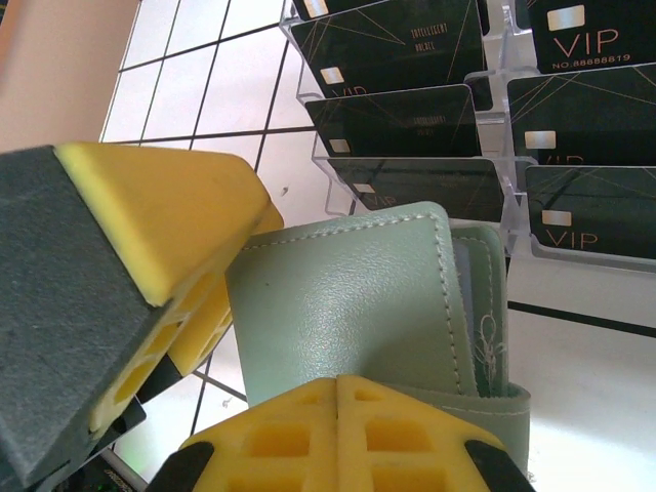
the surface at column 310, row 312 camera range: 0.11m
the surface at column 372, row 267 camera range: 0.10m
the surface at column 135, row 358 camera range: 0.07m
